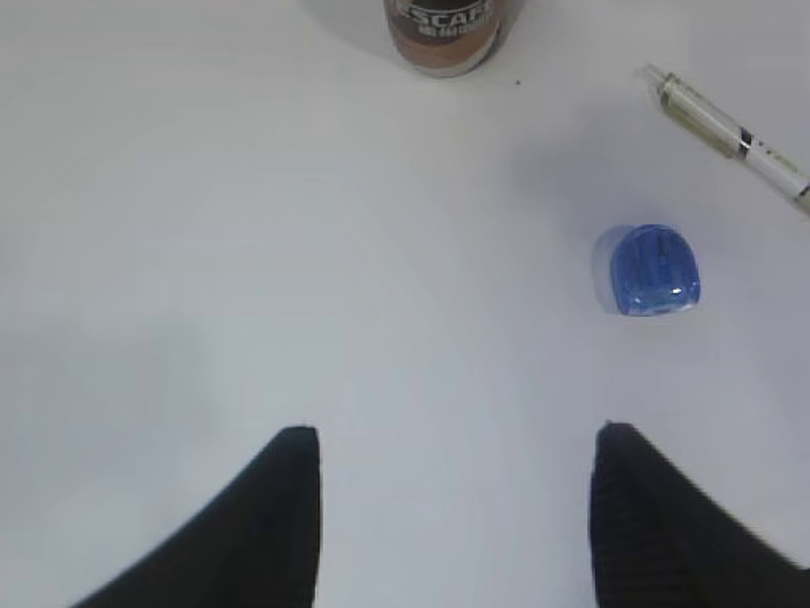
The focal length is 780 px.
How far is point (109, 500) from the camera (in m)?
0.362
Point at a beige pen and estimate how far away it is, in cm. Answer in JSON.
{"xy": [683, 102], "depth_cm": 37.7}
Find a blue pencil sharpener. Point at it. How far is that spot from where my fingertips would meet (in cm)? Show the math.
Where the fingertips would meet: pixel (457, 482), depth ≈ 12.0 cm
Blue pencil sharpener: pixel (654, 272), depth ≈ 35.3 cm
Forward = object depth − fingertip depth = 35.3 − 12.0 = 23.3 cm
Right of the fingertips ≈ 9.3 cm
Down from the fingertips ≈ -3.3 cm
Distance = √(forward² + right² + down²) = √(23.3² + 9.3² + (-3.3)²) = 25.3 cm
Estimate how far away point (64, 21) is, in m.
0.408
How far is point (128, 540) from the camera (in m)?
0.358
